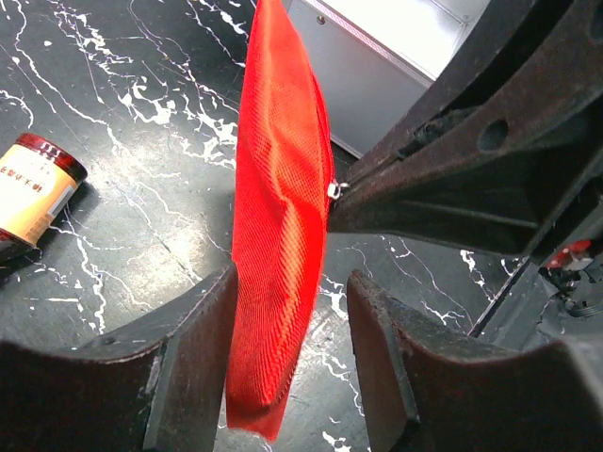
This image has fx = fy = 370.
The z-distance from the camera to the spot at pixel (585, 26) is 0.076 meters.
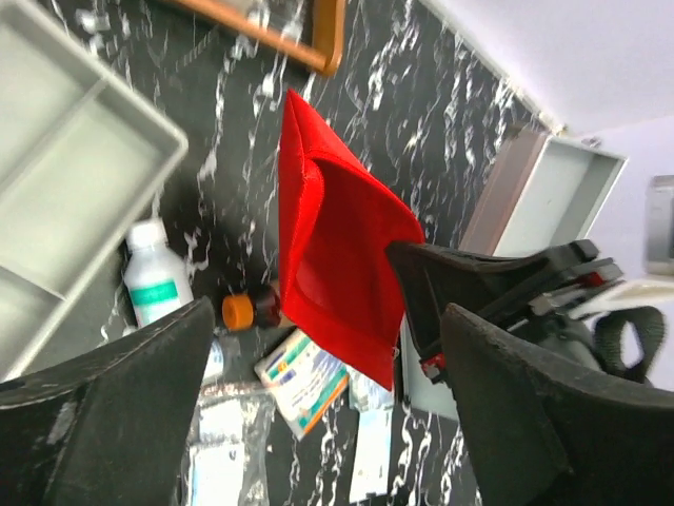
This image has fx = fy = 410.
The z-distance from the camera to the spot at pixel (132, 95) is 0.298 meters.
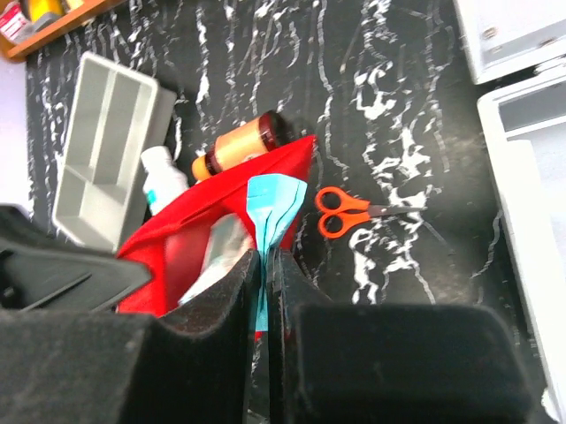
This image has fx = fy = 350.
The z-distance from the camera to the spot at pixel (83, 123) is 0.449 meters.
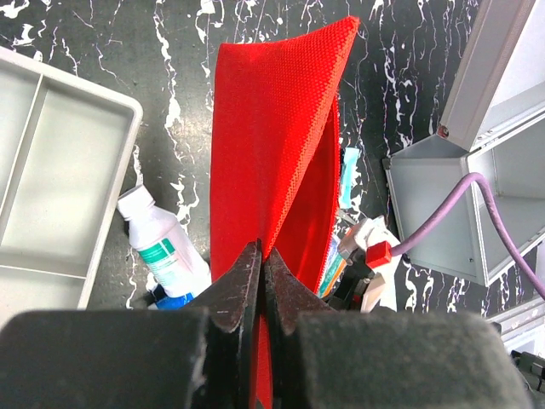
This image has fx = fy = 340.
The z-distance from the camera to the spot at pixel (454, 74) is 0.492 meters.
